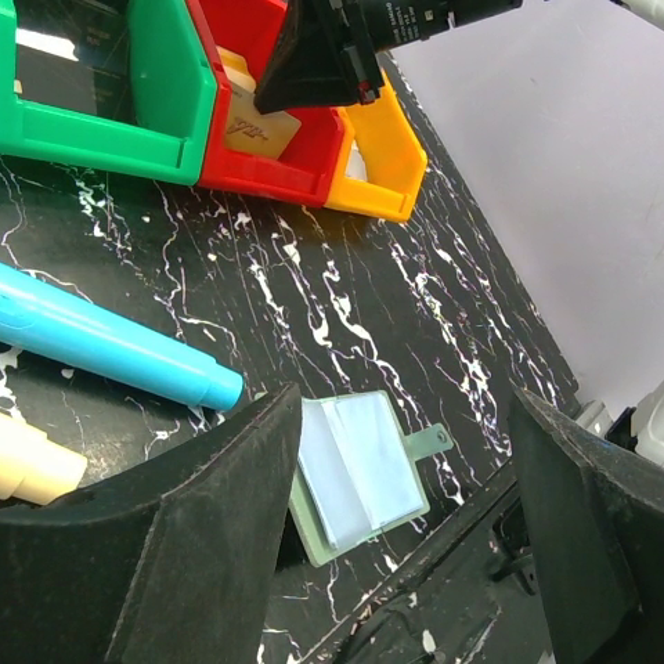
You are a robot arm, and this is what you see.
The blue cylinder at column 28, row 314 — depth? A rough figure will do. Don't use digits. twenty-five centimetres
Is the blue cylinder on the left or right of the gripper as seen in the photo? left
